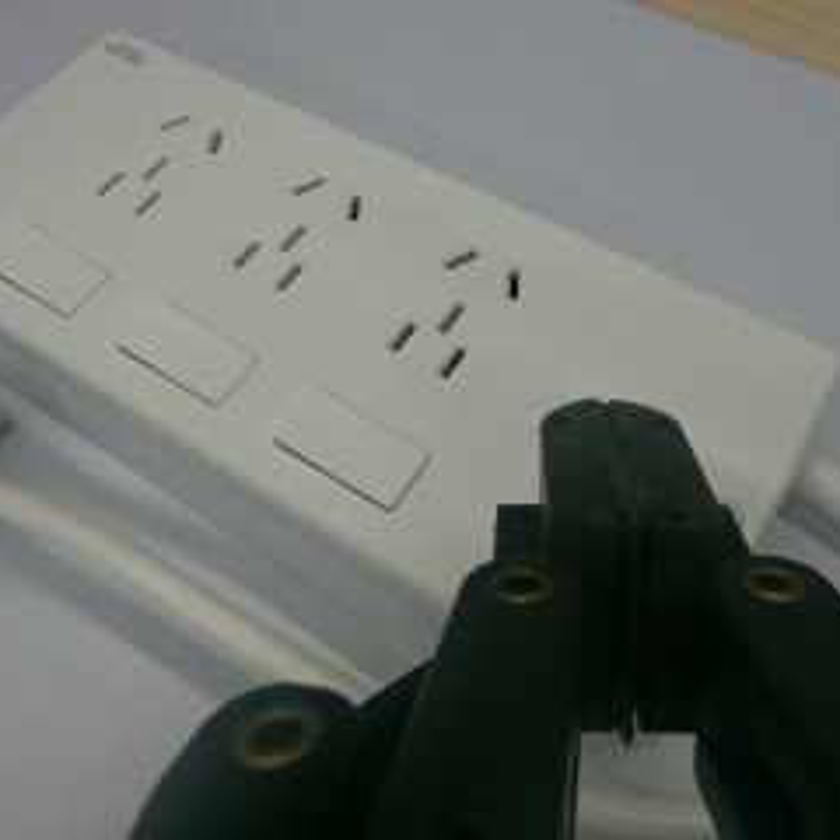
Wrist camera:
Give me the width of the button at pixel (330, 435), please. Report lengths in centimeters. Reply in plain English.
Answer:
1.4 cm or so.
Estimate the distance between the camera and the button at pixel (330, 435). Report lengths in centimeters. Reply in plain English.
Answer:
15.1 cm, roughly.
